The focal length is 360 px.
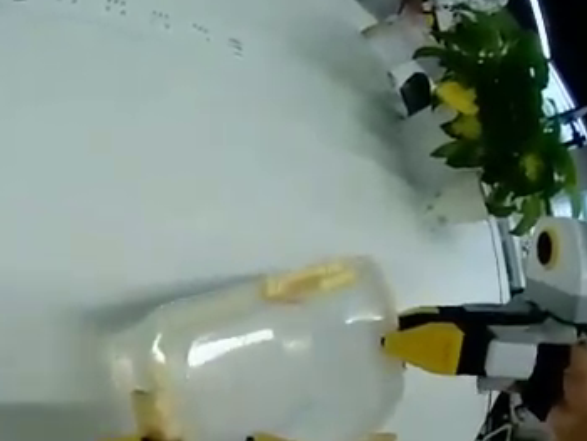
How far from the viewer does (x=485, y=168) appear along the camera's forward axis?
0.49 meters

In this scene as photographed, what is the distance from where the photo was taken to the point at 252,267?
244 millimetres

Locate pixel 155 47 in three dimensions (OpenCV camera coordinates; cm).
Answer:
(-10.0, -14.4, 24.6)

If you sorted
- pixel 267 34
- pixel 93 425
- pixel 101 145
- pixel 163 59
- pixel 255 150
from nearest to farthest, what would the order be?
pixel 93 425, pixel 101 145, pixel 163 59, pixel 255 150, pixel 267 34

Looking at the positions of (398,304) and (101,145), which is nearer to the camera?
(101,145)

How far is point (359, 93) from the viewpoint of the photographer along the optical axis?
1.764 ft

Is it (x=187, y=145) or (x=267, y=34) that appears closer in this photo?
(x=187, y=145)

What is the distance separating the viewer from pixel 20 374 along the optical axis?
0.11 meters

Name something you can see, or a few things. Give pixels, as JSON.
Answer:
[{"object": "clear plastic container", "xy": [259, 373]}, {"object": "green leafy plant", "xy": [498, 109]}, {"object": "yellow latch", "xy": [309, 279]}]

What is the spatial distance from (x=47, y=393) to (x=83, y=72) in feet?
0.65

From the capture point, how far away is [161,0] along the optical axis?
276 millimetres

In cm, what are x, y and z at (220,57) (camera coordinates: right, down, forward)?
(-5.9, -15.3, 30.2)

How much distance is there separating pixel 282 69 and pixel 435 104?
272mm

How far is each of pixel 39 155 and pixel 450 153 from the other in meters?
0.48

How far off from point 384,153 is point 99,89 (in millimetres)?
413

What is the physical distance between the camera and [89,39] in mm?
203

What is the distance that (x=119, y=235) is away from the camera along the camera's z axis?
177mm

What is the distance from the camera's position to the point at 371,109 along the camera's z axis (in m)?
0.55
